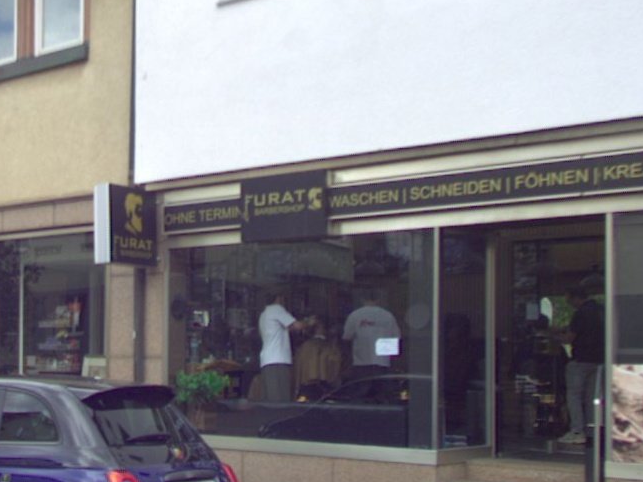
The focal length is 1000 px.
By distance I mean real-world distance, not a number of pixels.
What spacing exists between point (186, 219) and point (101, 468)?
4931 millimetres

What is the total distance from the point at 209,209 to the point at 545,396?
4704 millimetres

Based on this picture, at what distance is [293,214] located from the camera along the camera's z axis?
385 inches

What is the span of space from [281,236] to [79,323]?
4.28m

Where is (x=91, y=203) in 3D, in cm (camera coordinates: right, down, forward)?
(-258, -45, 1119)

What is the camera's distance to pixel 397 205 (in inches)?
370

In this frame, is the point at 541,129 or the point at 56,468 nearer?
the point at 56,468

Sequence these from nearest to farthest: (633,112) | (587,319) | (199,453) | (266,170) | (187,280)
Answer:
1. (199,453)
2. (633,112)
3. (266,170)
4. (187,280)
5. (587,319)

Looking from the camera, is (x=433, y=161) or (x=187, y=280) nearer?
(x=433, y=161)

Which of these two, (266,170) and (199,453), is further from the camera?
(266,170)

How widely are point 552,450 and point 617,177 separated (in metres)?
3.07

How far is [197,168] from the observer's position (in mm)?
10416

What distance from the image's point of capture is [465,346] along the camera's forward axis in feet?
46.6

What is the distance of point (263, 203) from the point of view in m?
9.90

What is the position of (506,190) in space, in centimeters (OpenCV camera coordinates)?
(146, -39, 903)

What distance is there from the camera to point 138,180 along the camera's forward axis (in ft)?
35.2

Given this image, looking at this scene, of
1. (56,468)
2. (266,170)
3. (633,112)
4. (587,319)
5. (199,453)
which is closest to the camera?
(56,468)

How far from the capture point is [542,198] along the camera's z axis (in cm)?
894

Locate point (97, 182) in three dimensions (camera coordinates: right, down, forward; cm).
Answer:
(-251, -67, 1119)

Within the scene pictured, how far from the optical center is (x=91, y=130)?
37.2 ft

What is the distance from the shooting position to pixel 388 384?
11.9 meters

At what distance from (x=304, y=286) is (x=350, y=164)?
3.89 m

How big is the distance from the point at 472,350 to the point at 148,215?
217 inches
